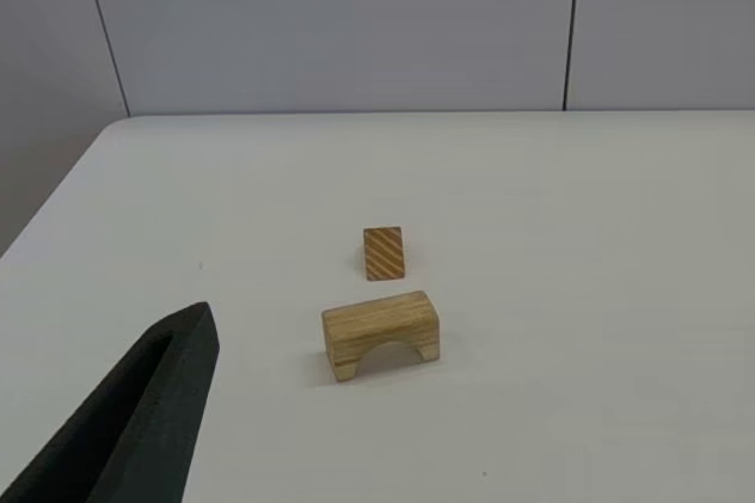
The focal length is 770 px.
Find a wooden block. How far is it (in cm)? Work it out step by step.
Position in the image: (393, 319)
Edge pixels: (326, 347), (438, 321)
Apparent size = √((438 − 326)² + (347 − 321)²) = 115 px
Physical size ≈ 6.1 cm
Depth = focal length × physical size ÷ apparent size = 770 × 6.1 ÷ 115 = 40.8 cm
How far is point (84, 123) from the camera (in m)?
0.702
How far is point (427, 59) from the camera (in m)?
0.662
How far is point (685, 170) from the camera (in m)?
0.615
